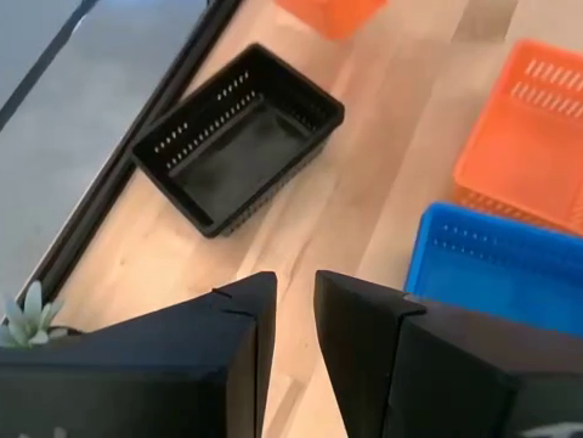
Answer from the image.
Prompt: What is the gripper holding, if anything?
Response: The gripper isn't holding anything.

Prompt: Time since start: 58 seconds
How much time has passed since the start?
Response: 58 seconds have passed since the start.

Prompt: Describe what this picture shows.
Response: A dark gripper is open above a wooden surface with black, blue and orange plastic baskets and a small plant at the left edge.

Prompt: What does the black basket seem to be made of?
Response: Plastic

Prompt: closest to cam between the small green plant at pixel x=27, y=319 and pixel x=124, y=146?
Response: small green plant at pixel x=27, y=319

